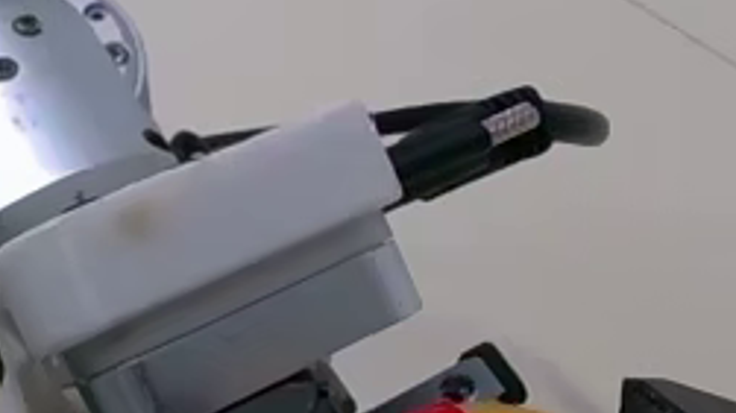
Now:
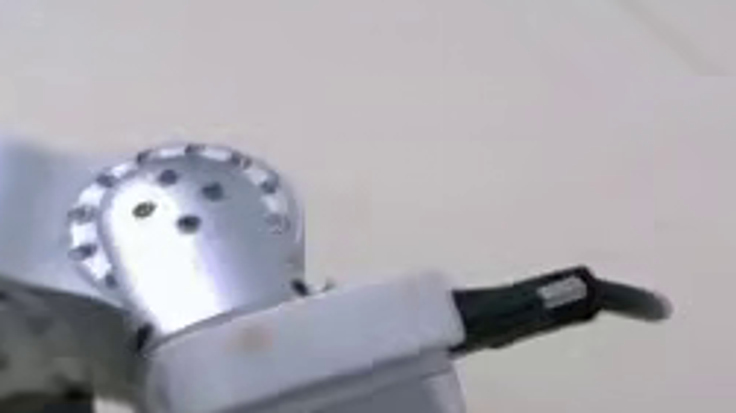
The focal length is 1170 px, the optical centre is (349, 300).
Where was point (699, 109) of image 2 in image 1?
out of view
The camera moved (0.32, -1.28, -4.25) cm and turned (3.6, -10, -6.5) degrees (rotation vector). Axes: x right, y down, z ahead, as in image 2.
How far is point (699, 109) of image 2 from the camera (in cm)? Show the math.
In image 1: out of view, so can't triangulate
Depth: about 52.5 cm
